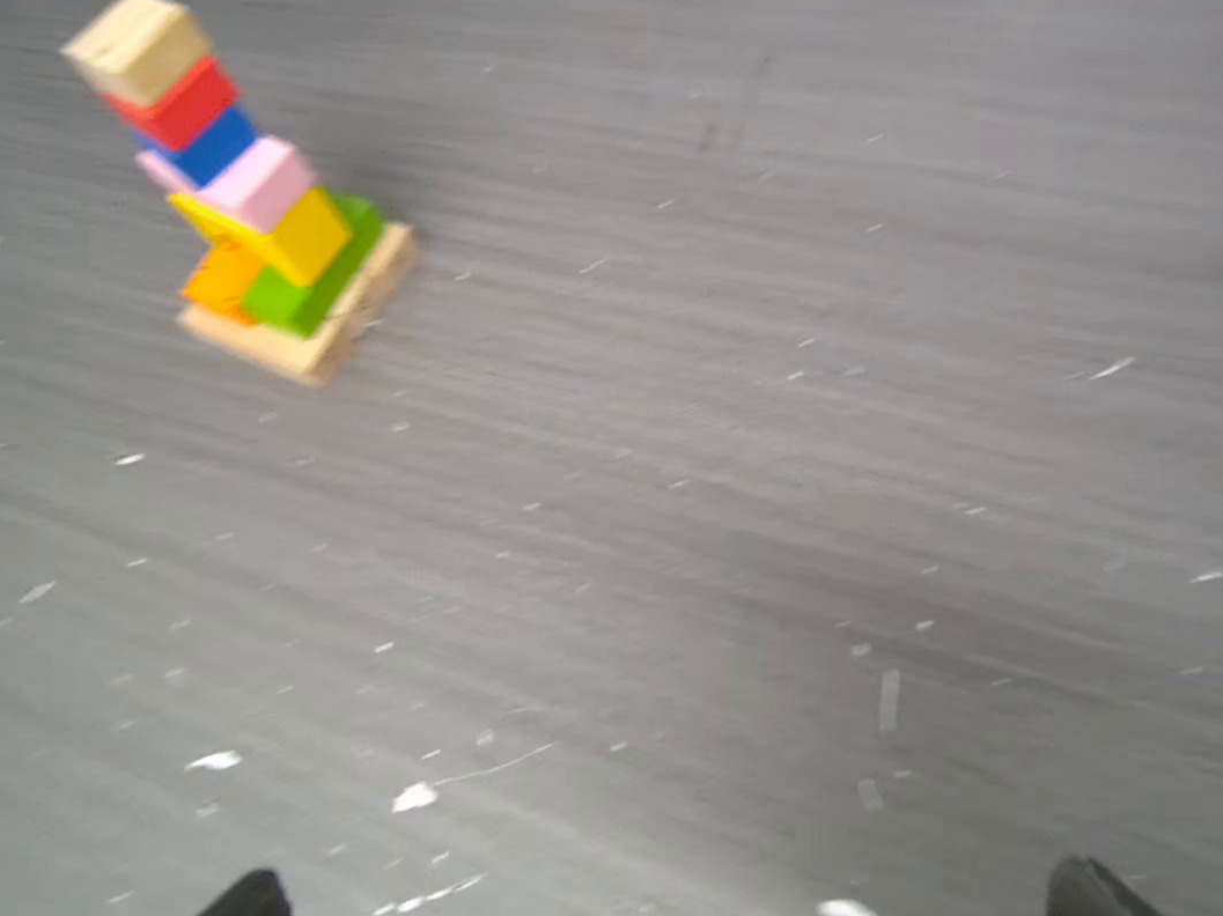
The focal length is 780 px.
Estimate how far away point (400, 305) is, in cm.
33.7
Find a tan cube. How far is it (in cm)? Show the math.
Location: (138, 46)
Edges: (94, 89), (185, 7)
Size in the image = sqrt((185 - 94)**2 + (89 - 7)**2) = 122 px
Real size ~ 3.7 cm
Depth = focal length * real size / size in the image = 780 * 3.7 / 122 = 23.7 cm
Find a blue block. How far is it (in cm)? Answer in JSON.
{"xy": [230, 133], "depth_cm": 27.1}
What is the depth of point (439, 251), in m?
0.345
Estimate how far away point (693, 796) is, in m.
0.231
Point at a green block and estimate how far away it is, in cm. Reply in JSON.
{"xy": [293, 307], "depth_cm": 30.6}
